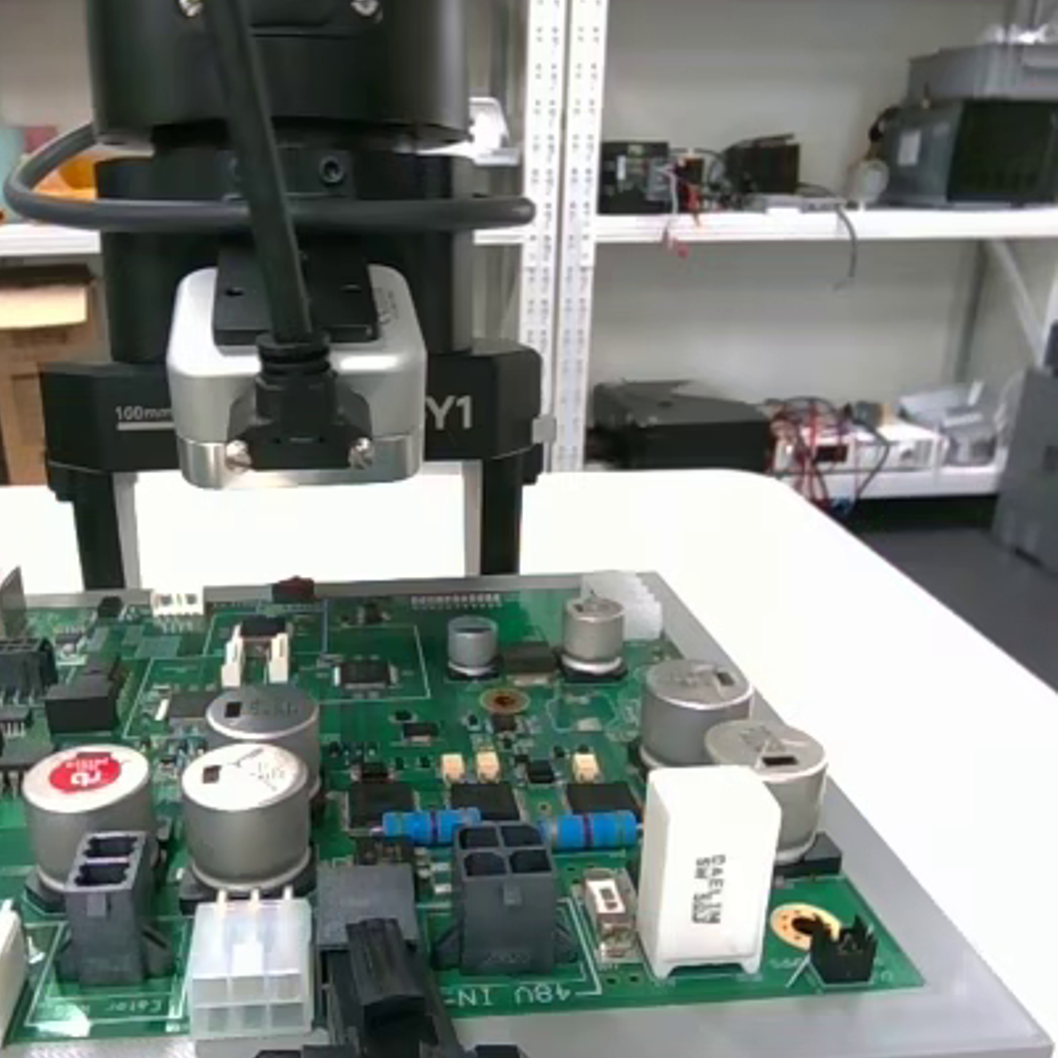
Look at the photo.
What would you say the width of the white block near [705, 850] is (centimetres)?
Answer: 1.7
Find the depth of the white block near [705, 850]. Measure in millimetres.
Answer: 131
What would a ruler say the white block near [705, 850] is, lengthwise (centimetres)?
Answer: 2.6
